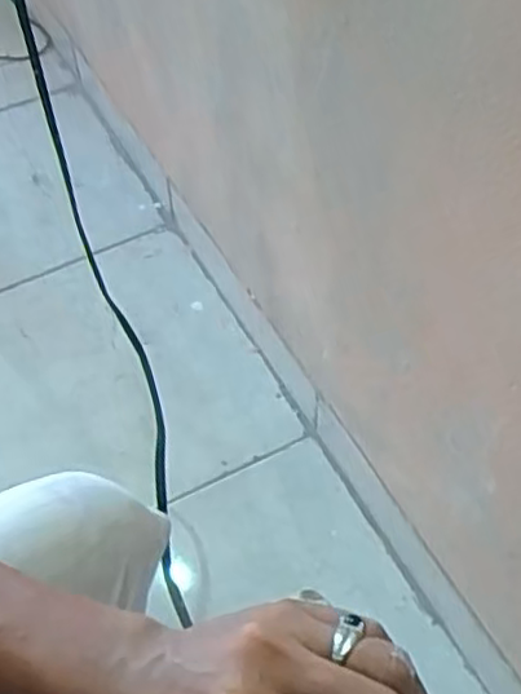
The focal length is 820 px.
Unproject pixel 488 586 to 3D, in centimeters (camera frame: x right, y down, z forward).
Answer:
(18.3, 19.3, 68.2)

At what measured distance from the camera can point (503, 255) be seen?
470 millimetres

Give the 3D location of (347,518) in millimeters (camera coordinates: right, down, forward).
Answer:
(92, 184, 892)

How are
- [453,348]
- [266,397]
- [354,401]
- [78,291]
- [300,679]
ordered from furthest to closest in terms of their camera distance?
1. [78,291]
2. [266,397]
3. [354,401]
4. [453,348]
5. [300,679]

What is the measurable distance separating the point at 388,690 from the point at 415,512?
45.5cm

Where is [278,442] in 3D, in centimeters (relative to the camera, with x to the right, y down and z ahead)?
(2.0, 10.8, 93.6)

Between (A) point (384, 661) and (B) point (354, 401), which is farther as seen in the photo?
(B) point (354, 401)

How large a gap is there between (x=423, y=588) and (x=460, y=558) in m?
0.143

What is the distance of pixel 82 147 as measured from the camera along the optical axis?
130.2 centimetres

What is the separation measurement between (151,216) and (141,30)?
26.6 cm

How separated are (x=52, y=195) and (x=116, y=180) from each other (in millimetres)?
109

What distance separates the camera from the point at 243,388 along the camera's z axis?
981mm

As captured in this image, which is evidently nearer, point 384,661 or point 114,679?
point 384,661

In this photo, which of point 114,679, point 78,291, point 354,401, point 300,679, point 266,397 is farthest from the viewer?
point 78,291

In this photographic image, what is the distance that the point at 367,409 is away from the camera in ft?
2.517

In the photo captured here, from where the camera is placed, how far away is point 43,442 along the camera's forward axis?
0.957m

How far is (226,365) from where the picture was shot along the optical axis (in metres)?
1.005

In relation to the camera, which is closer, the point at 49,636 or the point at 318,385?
the point at 49,636

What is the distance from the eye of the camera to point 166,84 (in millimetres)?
1118

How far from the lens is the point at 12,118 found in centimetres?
128.6

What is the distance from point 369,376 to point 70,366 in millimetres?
434

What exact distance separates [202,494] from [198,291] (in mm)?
285

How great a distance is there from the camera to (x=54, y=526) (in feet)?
1.949
